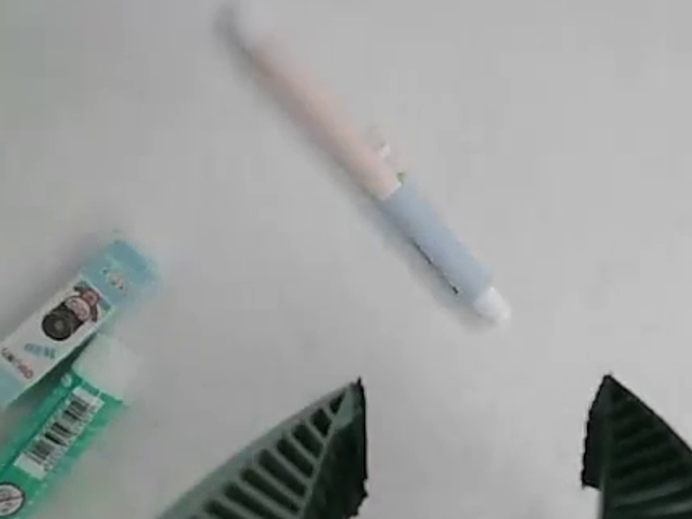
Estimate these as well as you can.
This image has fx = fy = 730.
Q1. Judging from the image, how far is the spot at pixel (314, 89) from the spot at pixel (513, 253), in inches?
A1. Roughly 3.8 inches

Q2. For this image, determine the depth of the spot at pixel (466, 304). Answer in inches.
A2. Roughly 10.8 inches

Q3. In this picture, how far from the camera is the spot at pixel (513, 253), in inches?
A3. Roughly 11.0 inches

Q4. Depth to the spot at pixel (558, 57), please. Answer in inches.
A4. Roughly 11.3 inches

